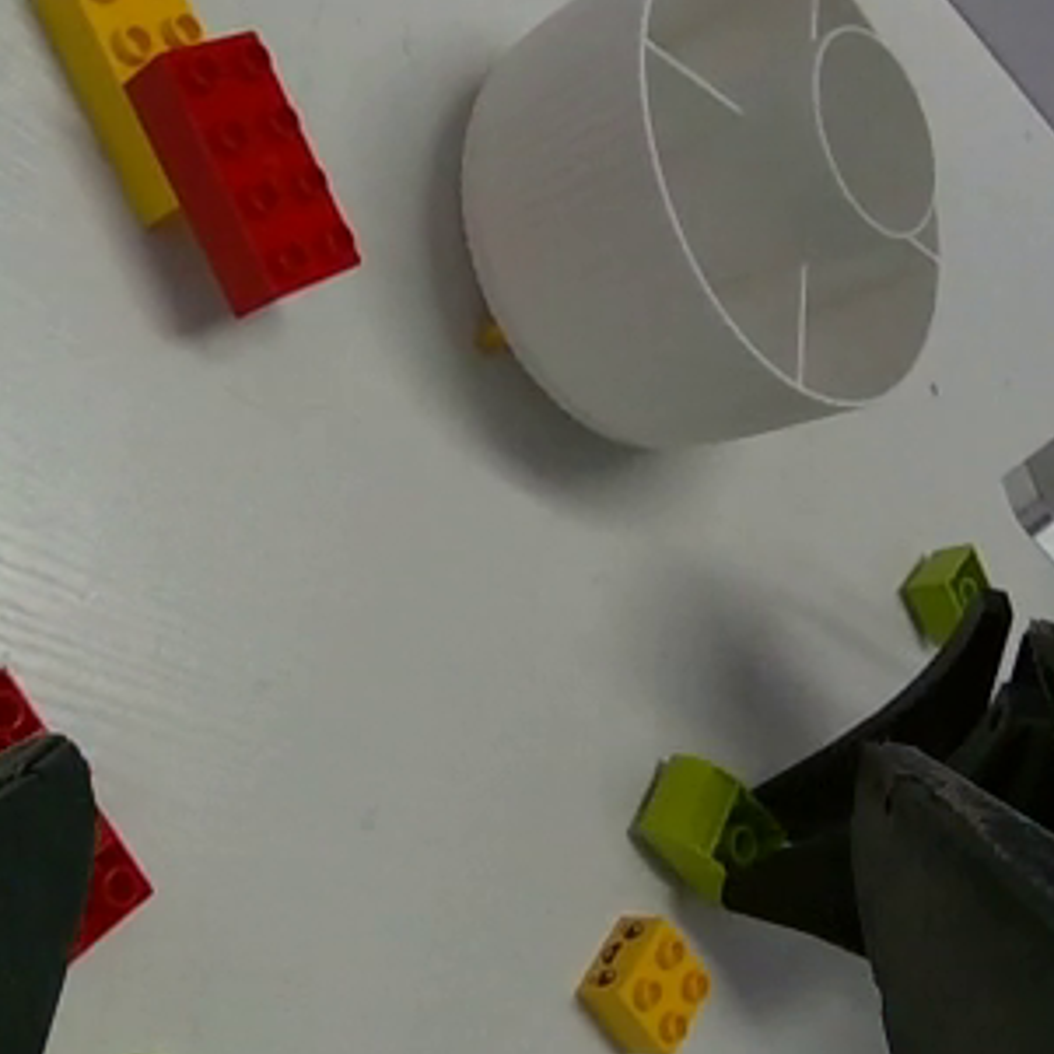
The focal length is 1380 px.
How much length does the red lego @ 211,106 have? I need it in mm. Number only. 62
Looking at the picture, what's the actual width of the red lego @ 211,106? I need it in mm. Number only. 35
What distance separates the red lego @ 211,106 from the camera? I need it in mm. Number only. 333
